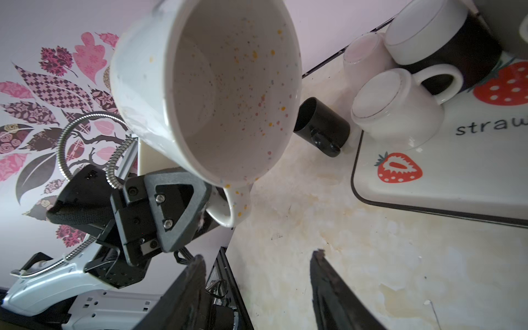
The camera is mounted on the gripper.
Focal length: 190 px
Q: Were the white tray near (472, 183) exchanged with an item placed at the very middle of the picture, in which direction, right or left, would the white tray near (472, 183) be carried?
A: Left.
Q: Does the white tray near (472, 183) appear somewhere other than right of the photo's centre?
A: No.
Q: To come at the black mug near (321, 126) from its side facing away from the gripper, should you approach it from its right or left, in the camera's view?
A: Right.
